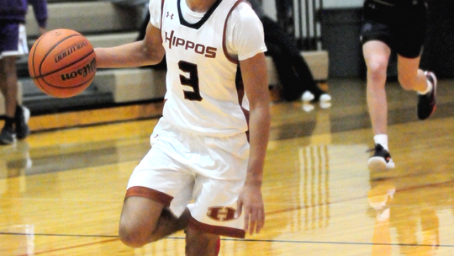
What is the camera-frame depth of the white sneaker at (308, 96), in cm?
1660.9
